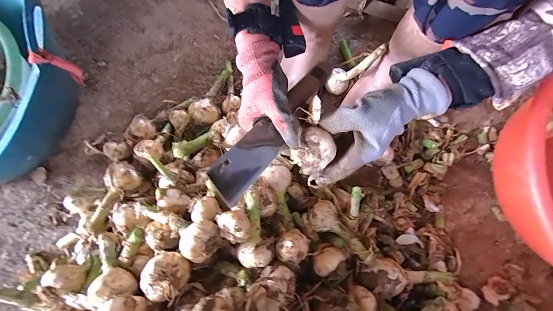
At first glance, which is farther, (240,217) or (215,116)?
(215,116)

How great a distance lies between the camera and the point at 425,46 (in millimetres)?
340

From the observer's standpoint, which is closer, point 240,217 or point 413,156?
point 240,217

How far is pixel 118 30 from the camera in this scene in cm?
58.6

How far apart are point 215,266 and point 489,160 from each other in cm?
56.7

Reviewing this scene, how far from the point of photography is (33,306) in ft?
1.146

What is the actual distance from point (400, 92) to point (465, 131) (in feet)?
1.122

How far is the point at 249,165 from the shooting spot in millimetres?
294

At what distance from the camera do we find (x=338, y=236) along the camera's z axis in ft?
1.308

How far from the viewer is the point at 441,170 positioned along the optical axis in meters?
0.485

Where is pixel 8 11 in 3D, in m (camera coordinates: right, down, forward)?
(-0.532, -0.286, 0.492)

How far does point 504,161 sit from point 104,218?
0.719 metres

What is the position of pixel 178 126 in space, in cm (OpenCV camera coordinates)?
(-19.8, -5.8, 49.8)

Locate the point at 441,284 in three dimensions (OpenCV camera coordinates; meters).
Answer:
(0.291, 0.227, 0.436)

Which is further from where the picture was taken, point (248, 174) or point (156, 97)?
point (156, 97)

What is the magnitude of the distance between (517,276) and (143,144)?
2.419 ft

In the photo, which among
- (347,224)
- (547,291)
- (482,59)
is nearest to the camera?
(482,59)

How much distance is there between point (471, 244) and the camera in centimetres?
48.2

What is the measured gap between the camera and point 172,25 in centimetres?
58.9

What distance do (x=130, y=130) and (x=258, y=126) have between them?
31.7 cm

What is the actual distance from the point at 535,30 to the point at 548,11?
2.1 cm

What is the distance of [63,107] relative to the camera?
19.17 inches

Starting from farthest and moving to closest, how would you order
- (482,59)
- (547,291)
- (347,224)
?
(547,291), (347,224), (482,59)
